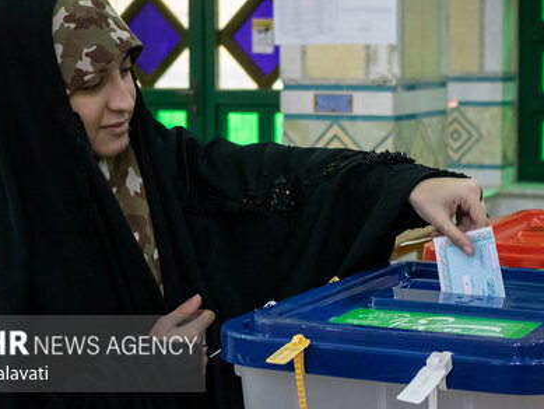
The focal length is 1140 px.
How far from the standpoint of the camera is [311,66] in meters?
4.88

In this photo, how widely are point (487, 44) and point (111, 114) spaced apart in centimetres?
384

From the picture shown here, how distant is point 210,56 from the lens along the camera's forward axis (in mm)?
6011

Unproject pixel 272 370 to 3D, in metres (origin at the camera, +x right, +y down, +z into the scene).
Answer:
(0.00, 0.21, 1.48)

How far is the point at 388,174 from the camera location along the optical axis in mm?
1928

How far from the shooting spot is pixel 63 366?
1909mm

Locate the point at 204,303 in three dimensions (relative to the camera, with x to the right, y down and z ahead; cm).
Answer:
(-12, 17, 203)

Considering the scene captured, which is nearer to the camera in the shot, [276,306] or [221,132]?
[276,306]

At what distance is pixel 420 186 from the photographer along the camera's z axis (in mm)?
1827

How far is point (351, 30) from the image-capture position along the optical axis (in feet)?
15.6

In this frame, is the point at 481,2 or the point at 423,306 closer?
the point at 423,306

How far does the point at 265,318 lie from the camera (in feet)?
4.91

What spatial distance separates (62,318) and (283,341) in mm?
560

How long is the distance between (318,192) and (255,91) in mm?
3948

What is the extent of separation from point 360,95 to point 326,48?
258 millimetres

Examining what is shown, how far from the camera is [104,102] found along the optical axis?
189 centimetres

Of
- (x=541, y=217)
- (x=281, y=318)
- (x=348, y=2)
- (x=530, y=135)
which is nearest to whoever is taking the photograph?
(x=281, y=318)

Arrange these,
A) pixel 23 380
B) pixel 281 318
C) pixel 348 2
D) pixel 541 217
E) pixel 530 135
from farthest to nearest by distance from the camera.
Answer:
1. pixel 530 135
2. pixel 348 2
3. pixel 541 217
4. pixel 23 380
5. pixel 281 318

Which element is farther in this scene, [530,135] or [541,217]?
[530,135]

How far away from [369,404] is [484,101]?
167 inches

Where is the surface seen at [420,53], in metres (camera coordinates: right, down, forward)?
(0.66, -0.67, 5.02)

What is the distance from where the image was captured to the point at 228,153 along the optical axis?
2167 millimetres

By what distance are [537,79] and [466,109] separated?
0.40 meters
